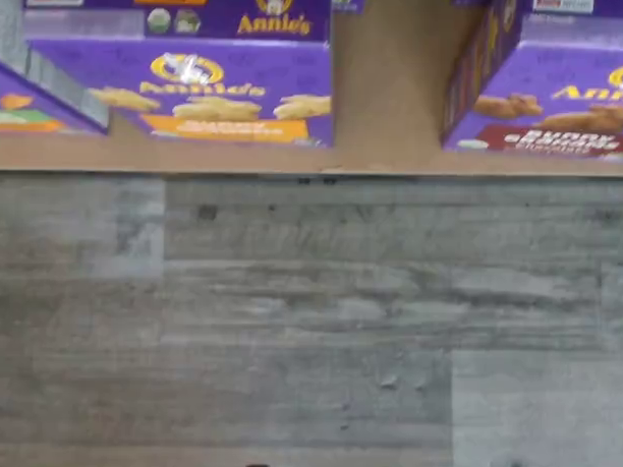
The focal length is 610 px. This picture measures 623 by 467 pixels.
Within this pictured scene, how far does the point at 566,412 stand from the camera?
0.508 metres

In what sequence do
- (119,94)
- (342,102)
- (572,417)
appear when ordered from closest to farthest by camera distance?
1. (119,94)
2. (342,102)
3. (572,417)

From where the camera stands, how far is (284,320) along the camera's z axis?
1.720 ft

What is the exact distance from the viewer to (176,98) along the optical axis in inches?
13.57

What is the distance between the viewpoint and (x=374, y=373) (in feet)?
1.696

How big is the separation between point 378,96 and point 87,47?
0.241m

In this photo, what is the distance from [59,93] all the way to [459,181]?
1.051 feet

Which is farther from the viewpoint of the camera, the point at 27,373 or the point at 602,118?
the point at 27,373

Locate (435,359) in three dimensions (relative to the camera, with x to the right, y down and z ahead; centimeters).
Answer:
(10.4, 10.6, 51.6)

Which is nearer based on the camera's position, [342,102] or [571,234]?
[342,102]

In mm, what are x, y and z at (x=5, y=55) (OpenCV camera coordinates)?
(-158, -92, 323)

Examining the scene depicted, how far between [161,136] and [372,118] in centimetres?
15.7

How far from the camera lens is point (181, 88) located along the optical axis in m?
0.327

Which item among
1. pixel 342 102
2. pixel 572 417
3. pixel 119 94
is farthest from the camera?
pixel 572 417

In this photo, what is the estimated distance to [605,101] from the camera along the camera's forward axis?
323 mm

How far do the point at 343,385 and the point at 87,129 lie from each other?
28.6cm

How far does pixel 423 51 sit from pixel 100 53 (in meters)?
0.262

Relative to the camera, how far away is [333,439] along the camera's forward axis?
0.514m

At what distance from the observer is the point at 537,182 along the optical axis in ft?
1.723

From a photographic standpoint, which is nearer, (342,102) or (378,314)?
(342,102)

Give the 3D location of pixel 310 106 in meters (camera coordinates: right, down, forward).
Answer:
(0.000, -0.073, 0.354)

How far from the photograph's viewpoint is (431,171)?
0.462 metres

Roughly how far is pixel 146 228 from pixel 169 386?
13.7 centimetres
